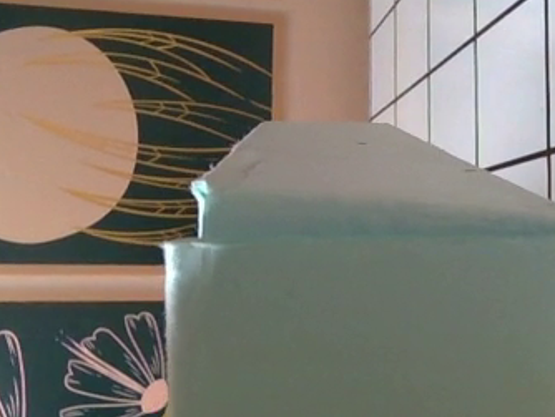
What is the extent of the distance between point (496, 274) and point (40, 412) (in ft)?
2.68

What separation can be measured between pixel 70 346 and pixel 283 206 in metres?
0.79

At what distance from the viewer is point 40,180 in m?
0.80

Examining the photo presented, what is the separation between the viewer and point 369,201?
0.06m

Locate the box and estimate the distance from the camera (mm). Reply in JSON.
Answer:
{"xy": [369, 397], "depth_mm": 59}

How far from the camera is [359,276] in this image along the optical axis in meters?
0.06

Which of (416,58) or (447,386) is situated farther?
(416,58)

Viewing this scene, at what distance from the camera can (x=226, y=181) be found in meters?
0.06

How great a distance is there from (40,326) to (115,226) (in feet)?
0.47

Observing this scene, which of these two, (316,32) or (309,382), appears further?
(316,32)

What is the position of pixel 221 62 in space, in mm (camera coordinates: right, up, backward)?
(-68, 182, -832)

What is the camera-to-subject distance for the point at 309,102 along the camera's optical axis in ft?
2.75

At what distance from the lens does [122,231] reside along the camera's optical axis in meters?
0.81

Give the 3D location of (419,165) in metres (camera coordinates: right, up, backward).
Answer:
(0.018, 0.006, -0.083)

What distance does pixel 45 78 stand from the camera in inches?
31.81

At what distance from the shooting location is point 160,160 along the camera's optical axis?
81.6cm

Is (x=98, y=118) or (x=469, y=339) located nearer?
(x=469, y=339)
